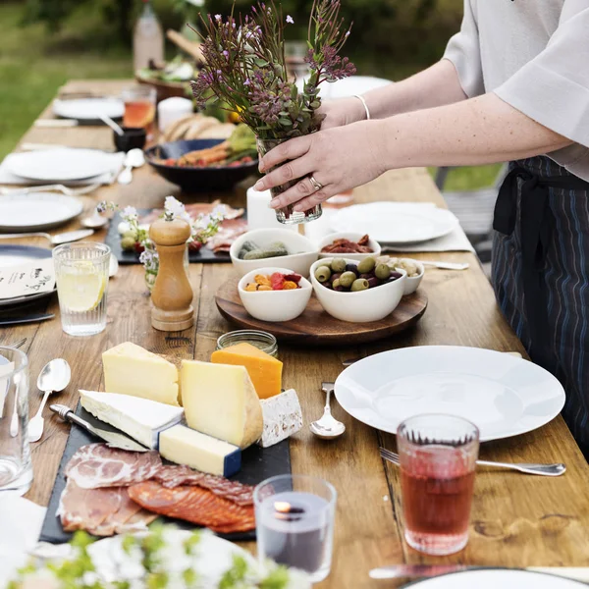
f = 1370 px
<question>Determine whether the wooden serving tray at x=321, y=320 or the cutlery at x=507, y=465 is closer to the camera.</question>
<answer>the cutlery</answer>
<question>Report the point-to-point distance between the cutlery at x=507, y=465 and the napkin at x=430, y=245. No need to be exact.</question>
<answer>0.8 metres</answer>
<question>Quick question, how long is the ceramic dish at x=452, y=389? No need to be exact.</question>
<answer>0.3 metres</answer>
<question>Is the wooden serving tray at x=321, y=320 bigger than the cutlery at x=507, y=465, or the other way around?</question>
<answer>the wooden serving tray</answer>
